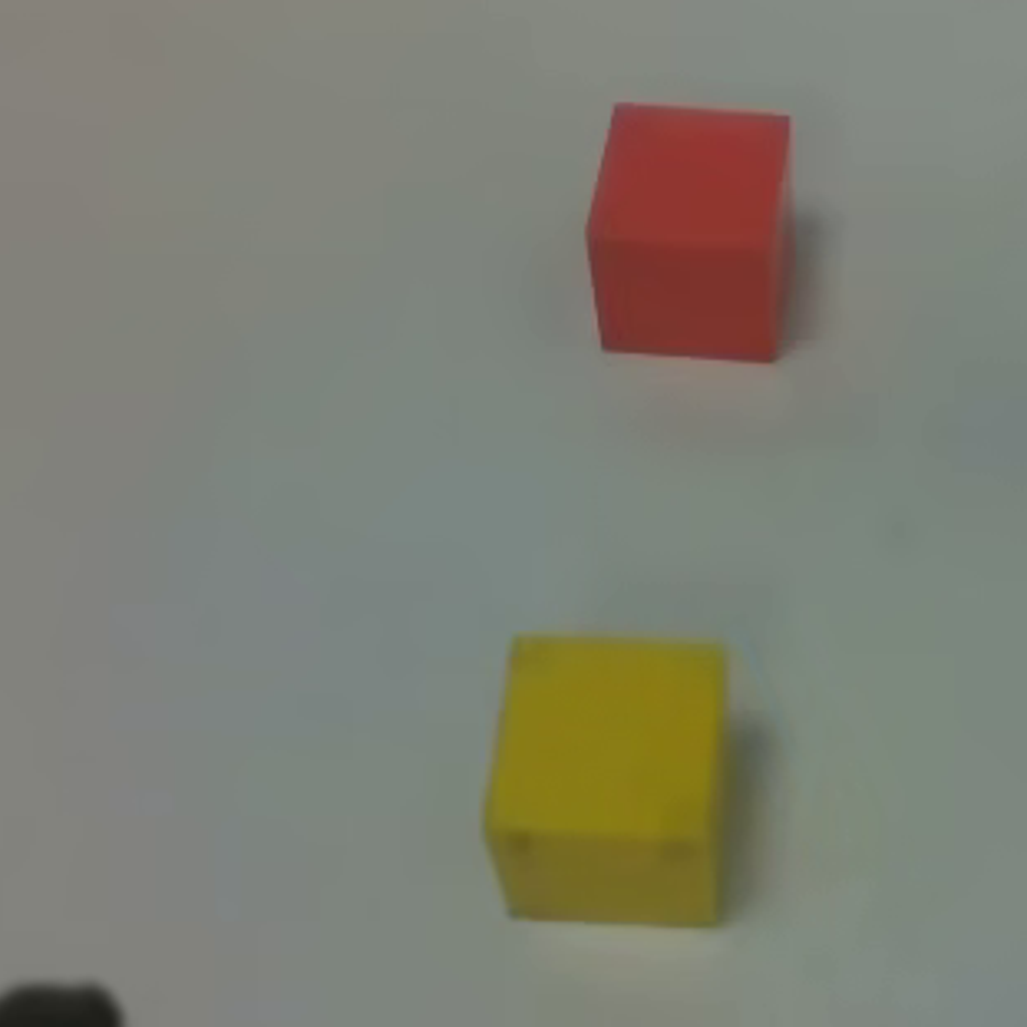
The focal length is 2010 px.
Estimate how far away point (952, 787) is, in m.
0.405
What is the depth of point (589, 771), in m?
0.363
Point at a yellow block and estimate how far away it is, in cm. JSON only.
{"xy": [612, 780], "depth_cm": 36.2}
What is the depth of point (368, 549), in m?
0.442
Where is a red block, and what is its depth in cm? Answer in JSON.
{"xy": [695, 232], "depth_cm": 43.7}
